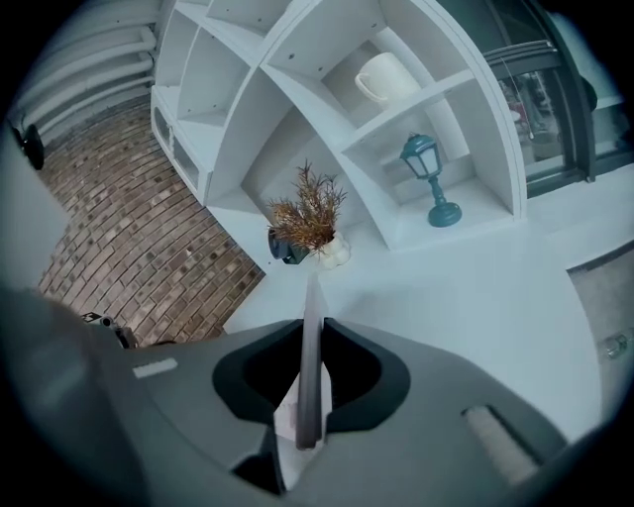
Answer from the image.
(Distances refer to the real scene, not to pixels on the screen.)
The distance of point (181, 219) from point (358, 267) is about 943 mm.
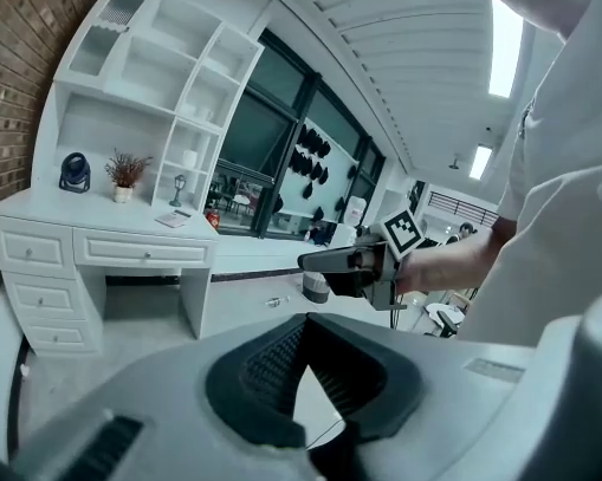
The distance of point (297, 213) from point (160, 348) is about 2187 mm.
